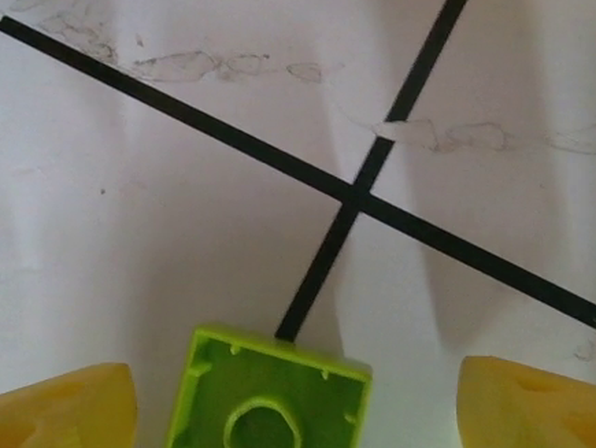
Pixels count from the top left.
how far apart the spot at column 25, row 15 and the counter at column 256, row 62
No need to be exact.

0.06 m

In the actual world, the lime green brick at column 262, row 439 is how far from the spot at column 430, row 73? No need to be exact.

0.08 m

Estimate the camera's range to the lime green brick at column 262, row 439. No need to be exact.

0.10 m

Estimate how far from the lens the counter at column 256, row 62 is. No need to be exact.

0.11 m

Camera distance of the spot at column 2, row 433? No need to be exact.

0.07 m

depth from camera for the spot at column 430, row 73
No need to be exact.

0.10 m

Quick one: depth of the spot at column 191, row 432? No need to be exact.

0.10 m

